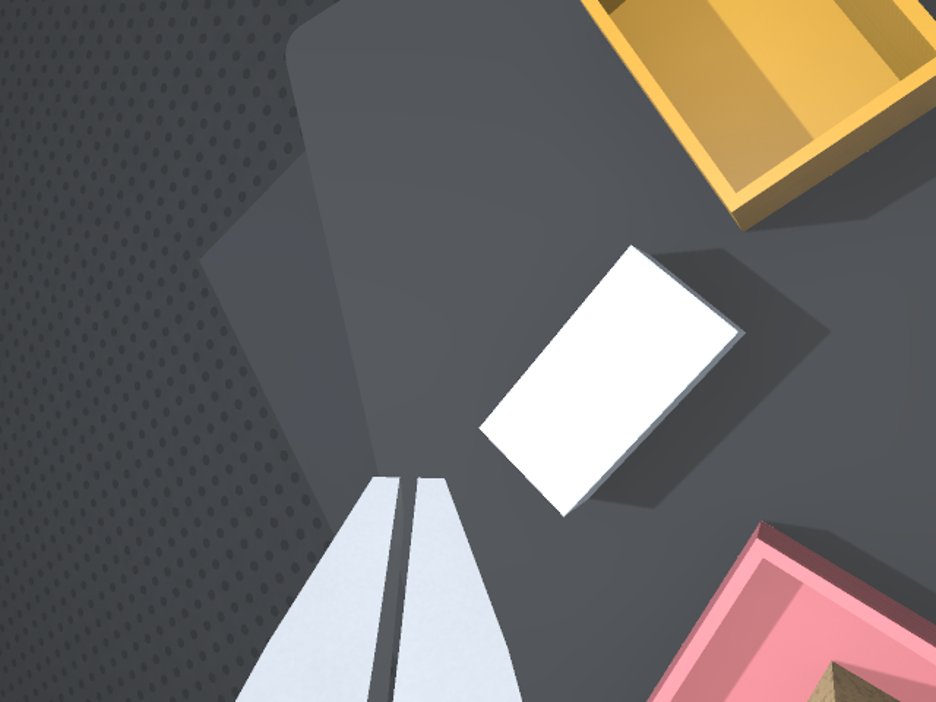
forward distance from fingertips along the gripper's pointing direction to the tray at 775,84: 15.5 centimeters.
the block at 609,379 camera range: 22.1 centimeters.
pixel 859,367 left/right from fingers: 13.6 centimeters to the right.
